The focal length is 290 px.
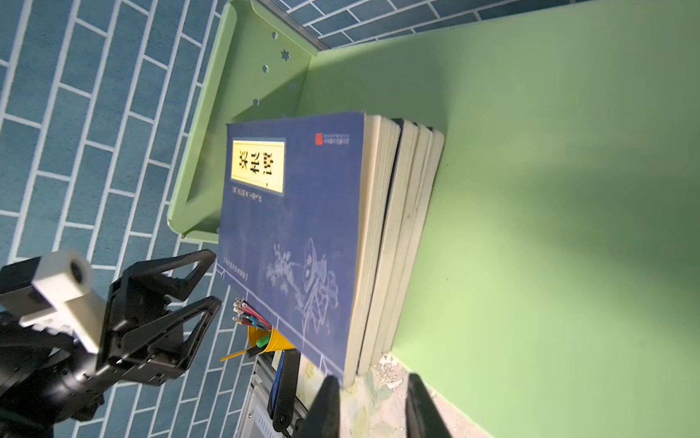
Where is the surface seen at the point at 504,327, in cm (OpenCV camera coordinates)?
(7.4, 4.9, 13.4)

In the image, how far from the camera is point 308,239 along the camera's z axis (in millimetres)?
174

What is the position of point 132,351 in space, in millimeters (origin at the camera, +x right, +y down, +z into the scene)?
(-181, 104, 251)

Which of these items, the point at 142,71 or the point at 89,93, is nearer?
the point at 89,93

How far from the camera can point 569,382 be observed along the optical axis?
11.3 cm

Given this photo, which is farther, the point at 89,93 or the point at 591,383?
the point at 89,93

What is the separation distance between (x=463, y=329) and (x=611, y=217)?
81mm

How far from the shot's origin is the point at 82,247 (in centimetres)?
50.4

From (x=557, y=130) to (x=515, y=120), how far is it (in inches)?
0.82

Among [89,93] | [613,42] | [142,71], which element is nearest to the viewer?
[613,42]

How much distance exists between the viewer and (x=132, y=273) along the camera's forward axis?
0.309 m

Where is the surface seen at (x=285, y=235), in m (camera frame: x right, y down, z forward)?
(-0.042, 0.011, 0.195)

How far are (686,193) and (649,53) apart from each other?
0.058 m

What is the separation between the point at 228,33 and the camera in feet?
0.804

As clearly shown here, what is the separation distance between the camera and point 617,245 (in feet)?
0.362

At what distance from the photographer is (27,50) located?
0.430m

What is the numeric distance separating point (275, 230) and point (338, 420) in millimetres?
133

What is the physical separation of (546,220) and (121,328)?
1.119ft

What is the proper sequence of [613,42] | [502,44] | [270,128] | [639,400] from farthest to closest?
1. [270,128]
2. [502,44]
3. [613,42]
4. [639,400]

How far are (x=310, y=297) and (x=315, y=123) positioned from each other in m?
0.095

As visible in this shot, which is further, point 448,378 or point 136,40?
point 136,40

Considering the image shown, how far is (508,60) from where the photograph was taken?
0.157 meters

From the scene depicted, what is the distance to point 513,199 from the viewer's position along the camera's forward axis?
0.142 meters
